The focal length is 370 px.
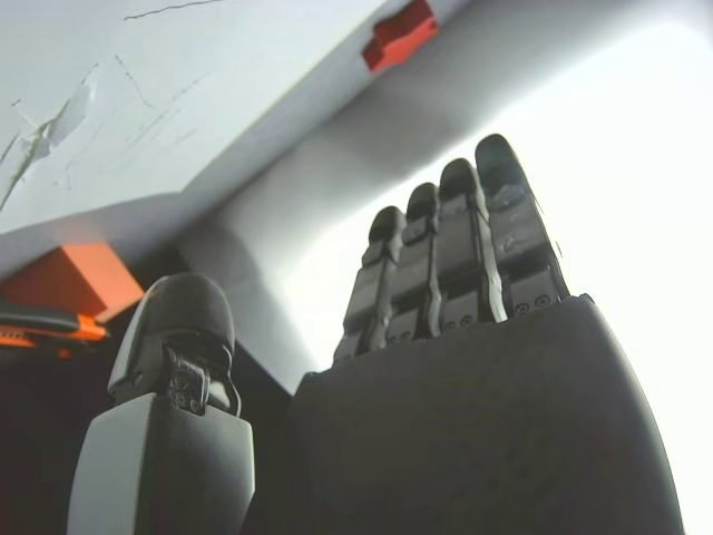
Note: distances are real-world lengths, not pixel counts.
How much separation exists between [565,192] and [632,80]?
10.9 centimetres

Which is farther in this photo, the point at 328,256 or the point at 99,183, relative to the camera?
the point at 328,256

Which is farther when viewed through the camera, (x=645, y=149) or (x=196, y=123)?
(x=645, y=149)

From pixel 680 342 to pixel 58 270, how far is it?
1.968 ft

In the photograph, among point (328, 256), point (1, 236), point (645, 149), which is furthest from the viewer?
point (328, 256)

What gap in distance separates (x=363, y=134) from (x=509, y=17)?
6.74 inches

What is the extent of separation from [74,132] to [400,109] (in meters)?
0.297

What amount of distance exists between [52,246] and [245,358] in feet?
1.176

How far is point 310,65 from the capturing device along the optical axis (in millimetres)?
234

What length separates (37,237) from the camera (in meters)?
0.229

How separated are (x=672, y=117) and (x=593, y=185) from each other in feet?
0.278

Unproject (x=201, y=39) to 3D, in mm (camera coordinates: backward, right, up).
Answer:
(-149, -74, 100)

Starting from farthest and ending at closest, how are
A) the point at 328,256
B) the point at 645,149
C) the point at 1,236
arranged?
the point at 328,256 > the point at 645,149 > the point at 1,236

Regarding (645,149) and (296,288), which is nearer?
(645,149)

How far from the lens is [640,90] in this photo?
32.9 centimetres

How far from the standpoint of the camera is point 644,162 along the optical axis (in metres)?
0.350

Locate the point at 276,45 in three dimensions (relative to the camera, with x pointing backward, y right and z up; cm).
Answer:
(-18.9, -5.4, 12.4)

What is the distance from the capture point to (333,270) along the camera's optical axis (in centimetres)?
48.4

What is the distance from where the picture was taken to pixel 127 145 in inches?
7.46

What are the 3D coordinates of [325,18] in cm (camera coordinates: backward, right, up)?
(-19.3, -2.9, 14.1)

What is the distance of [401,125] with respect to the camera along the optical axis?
38.7cm

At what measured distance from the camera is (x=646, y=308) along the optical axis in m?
0.402

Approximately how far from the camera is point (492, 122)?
1.199 ft
